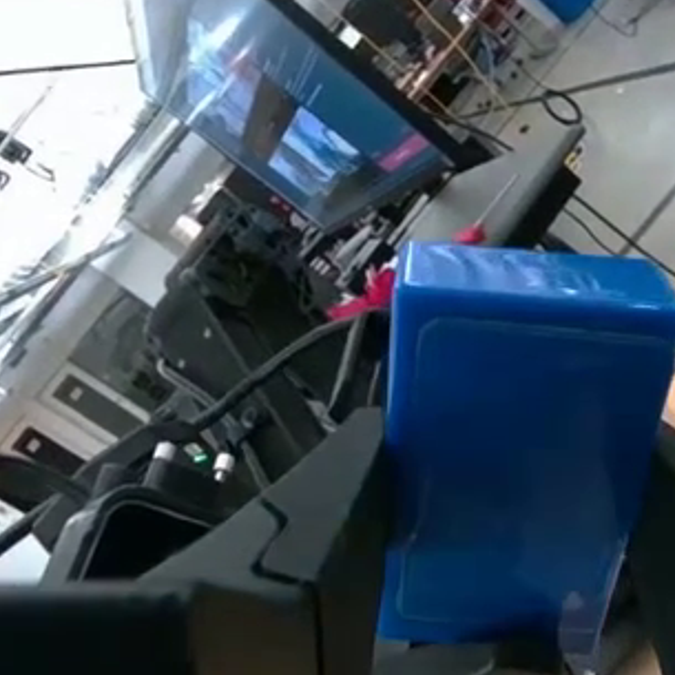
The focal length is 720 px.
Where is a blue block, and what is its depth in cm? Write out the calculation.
Location: (534, 339)
Edge pixels: (386, 440), (649, 459)
Size in the image = √((649 − 386)² + (459 − 440)²) = 264 px
Physical size ≈ 3.3 cm
Depth = focal length × physical size / size in the image = 720 × 3.3 / 264 = 9.0 cm
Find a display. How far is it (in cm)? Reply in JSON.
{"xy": [248, 71], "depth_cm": 85.4}
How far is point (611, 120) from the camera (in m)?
4.242
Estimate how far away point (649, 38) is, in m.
4.716
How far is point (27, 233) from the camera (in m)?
4.089
